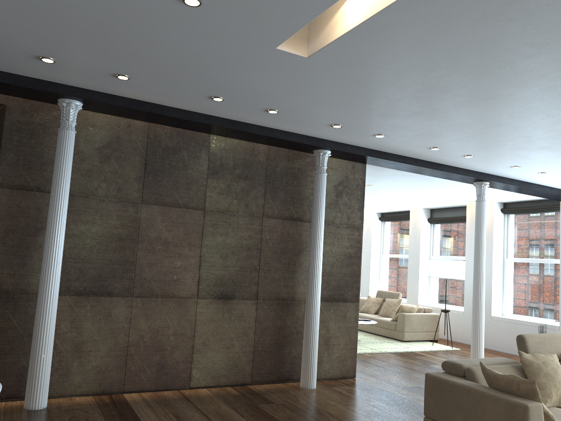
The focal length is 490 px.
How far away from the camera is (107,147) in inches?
202

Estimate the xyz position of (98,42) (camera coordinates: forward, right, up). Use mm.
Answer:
(3592, -1343, 1242)

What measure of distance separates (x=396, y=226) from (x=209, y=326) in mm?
8539

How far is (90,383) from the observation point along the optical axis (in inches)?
194

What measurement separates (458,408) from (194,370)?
284cm

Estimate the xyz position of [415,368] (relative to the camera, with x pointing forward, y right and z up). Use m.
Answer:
(7.38, 2.05, -2.40)

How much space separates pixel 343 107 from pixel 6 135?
3267mm

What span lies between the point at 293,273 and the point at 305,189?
1.09 meters

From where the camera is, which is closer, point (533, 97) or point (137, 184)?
point (533, 97)

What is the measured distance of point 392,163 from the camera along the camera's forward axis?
654cm

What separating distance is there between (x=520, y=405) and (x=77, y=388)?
4.02 metres

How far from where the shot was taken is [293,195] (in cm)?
618

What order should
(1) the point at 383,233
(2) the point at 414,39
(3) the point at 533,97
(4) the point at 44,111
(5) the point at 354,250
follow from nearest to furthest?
(2) the point at 414,39 < (3) the point at 533,97 < (4) the point at 44,111 < (5) the point at 354,250 < (1) the point at 383,233

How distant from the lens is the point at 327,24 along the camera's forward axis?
340 centimetres

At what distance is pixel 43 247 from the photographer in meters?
4.79

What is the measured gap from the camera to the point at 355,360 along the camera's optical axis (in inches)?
255

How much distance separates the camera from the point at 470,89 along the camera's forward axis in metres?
4.01

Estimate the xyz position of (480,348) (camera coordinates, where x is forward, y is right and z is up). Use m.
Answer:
(7.19, 2.96, -2.05)

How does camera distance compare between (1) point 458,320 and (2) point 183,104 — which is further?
(1) point 458,320

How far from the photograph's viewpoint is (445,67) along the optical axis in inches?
142

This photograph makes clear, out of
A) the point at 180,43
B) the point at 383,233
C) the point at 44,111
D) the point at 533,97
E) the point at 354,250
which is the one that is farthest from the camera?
the point at 383,233

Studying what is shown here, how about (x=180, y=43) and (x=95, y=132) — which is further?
(x=95, y=132)

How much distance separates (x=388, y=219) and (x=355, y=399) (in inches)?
324
